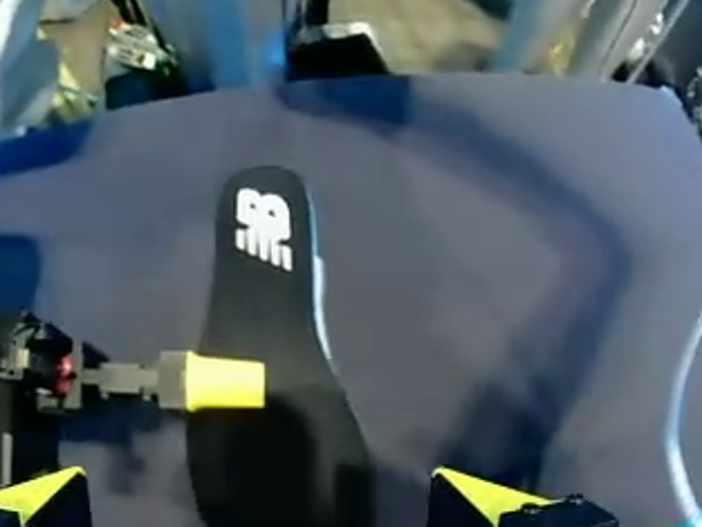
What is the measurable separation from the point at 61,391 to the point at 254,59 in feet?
2.800

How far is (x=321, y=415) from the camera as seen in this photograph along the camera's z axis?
22.4 cm

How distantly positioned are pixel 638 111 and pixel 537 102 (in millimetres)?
215

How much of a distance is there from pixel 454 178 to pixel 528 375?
0.239 metres

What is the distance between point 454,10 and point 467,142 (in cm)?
158.1

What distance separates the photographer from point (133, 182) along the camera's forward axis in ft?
1.671

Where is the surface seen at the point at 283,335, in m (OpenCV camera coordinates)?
(-0.034, 0.037, 0.238)

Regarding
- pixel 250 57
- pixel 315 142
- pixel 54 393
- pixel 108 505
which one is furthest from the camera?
pixel 250 57

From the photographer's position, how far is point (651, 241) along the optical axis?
1.840ft

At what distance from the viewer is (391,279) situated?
49.5 cm

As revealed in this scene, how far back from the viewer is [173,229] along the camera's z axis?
49.1 cm

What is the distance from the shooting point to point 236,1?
2.401ft

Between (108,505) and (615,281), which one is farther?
(615,281)

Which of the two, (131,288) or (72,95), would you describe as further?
(72,95)

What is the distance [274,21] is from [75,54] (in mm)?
1259

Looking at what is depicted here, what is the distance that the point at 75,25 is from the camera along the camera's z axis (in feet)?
5.427

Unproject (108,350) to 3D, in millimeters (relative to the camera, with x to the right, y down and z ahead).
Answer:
(-245, 88, 433)

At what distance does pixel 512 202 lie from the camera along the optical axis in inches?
21.62

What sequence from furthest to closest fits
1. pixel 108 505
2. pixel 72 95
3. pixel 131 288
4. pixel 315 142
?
pixel 72 95, pixel 315 142, pixel 131 288, pixel 108 505

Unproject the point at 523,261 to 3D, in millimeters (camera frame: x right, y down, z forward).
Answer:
(200, -5, 522)

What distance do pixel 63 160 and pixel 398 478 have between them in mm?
541

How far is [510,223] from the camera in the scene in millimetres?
539

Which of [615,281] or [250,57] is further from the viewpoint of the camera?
[250,57]
